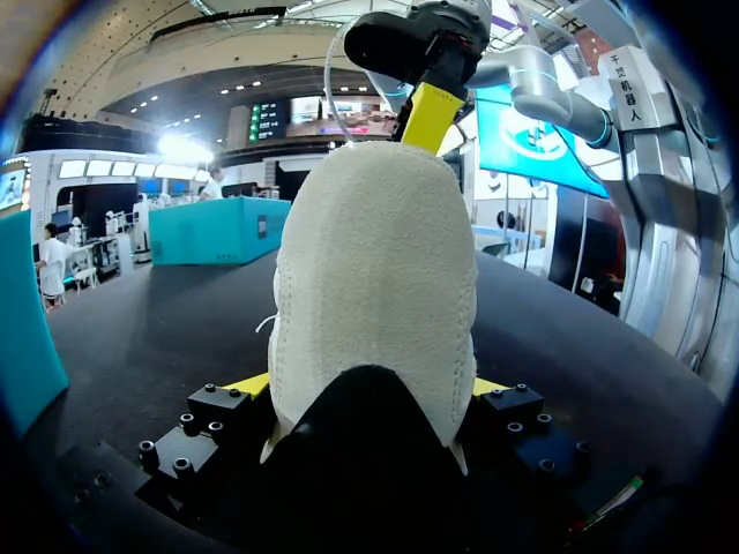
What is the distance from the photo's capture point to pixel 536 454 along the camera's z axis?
1.73 inches

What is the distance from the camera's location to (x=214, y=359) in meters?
0.156

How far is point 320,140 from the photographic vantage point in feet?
15.703

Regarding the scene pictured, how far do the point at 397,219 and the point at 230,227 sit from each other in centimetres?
46.6

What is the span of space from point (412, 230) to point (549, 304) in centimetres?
34.7

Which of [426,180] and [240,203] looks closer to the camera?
[426,180]

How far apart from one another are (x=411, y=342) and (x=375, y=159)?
0.193 ft

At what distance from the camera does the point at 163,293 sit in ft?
0.890

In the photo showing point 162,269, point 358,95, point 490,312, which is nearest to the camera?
point 490,312

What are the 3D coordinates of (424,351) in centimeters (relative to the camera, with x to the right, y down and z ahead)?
(1.8, 2.1, 7.2)

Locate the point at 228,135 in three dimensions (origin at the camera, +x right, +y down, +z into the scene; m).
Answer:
(-3.393, -3.594, 4.442)

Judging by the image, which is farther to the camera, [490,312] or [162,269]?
[162,269]

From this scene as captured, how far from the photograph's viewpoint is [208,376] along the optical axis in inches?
5.34

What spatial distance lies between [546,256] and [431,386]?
212.2cm

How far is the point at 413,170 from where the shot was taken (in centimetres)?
7.2

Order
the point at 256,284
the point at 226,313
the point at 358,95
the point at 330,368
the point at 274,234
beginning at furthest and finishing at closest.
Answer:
the point at 358,95
the point at 274,234
the point at 256,284
the point at 226,313
the point at 330,368

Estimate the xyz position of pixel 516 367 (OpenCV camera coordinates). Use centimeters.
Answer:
(11.8, 6.7, 15.9)

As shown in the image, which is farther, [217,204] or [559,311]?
[217,204]

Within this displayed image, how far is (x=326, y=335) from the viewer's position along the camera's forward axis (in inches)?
2.83

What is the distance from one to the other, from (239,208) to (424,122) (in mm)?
427

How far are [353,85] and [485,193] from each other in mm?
3771

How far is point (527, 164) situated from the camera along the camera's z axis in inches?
44.11

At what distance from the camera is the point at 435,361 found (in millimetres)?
72
